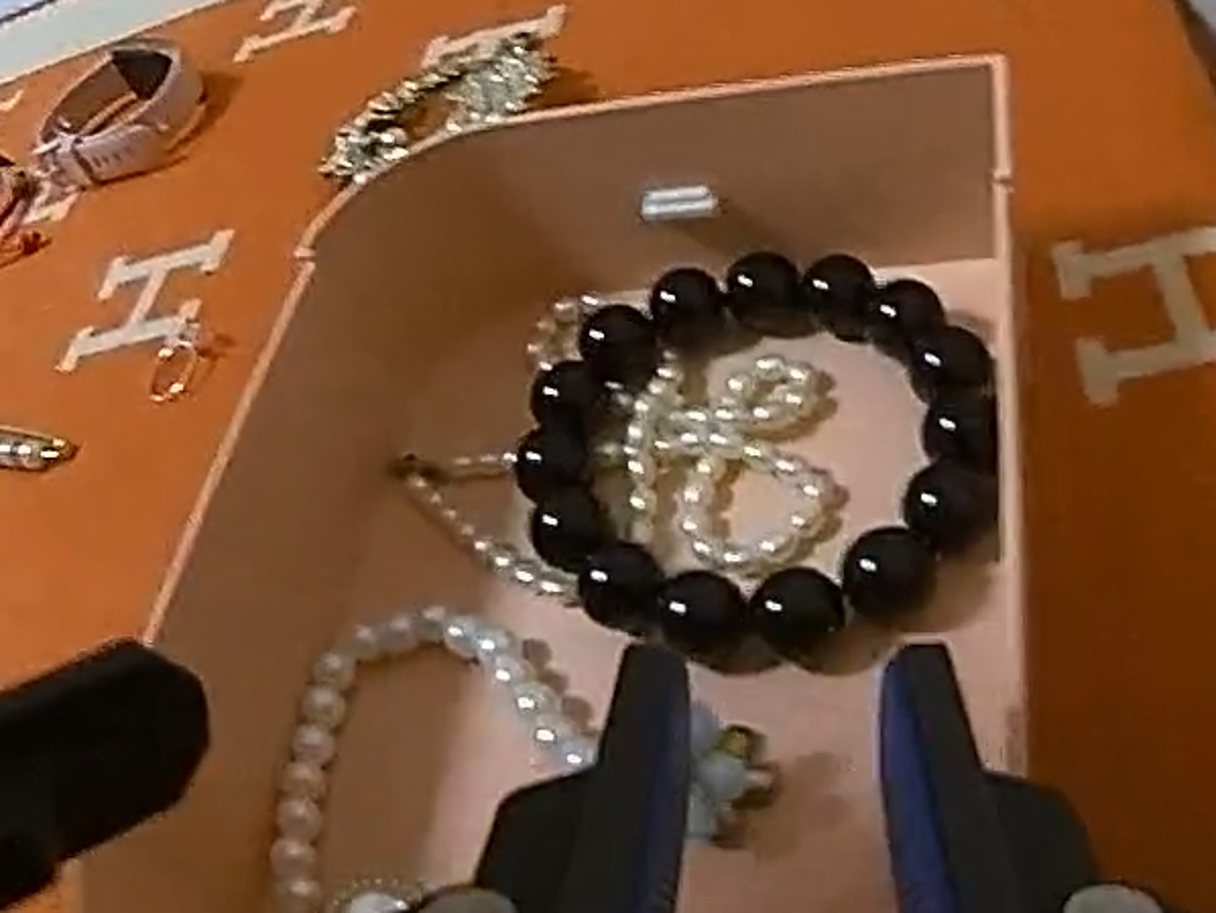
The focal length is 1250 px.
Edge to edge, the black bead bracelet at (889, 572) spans 8.4 cm.
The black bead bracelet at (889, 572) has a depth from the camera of 18.9 cm.
